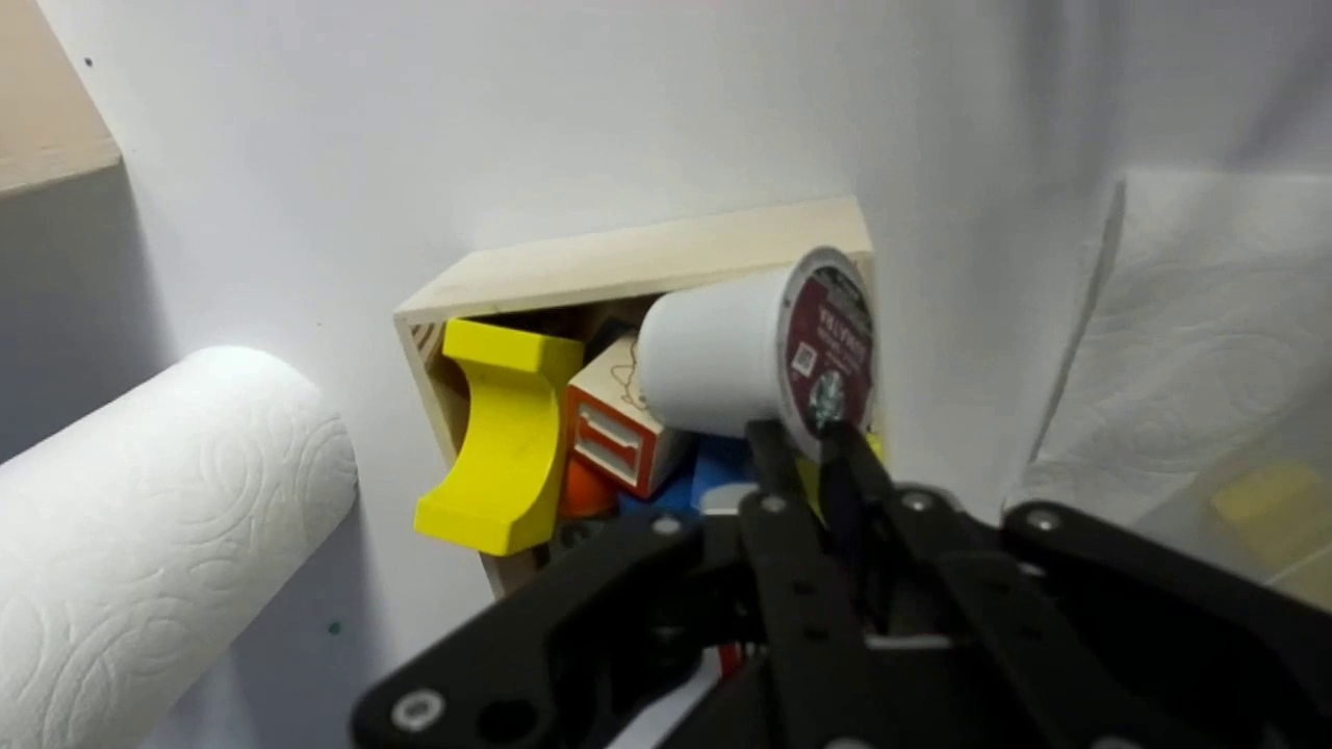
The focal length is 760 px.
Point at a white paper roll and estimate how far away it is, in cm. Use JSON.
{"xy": [156, 521], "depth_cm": 22.4}
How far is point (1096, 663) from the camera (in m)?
0.082
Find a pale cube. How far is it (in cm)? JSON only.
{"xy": [611, 429], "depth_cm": 19.3}
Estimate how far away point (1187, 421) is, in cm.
25.1
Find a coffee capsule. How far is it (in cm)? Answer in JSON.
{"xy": [709, 359], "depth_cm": 16.8}
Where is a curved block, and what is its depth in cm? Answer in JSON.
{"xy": [510, 438], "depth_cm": 20.3}
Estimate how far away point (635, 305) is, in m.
0.218
